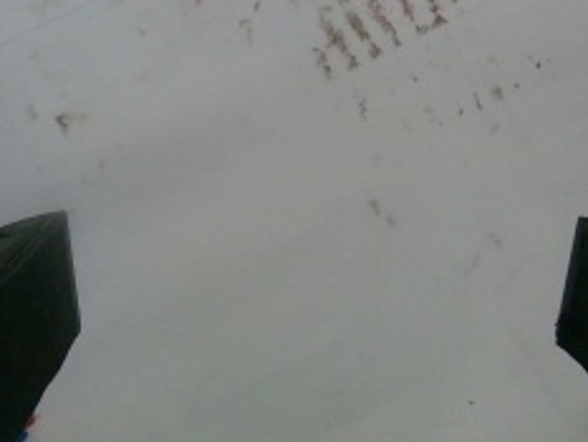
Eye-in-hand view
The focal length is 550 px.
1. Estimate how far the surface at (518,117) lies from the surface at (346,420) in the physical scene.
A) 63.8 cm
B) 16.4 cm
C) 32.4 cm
B
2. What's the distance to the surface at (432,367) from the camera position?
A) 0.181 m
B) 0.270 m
B
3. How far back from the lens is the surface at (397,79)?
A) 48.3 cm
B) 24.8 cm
B
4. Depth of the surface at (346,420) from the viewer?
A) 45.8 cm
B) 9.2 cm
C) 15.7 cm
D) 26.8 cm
D
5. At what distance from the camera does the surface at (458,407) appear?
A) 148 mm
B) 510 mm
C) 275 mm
C
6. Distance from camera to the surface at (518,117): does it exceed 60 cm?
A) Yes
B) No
B
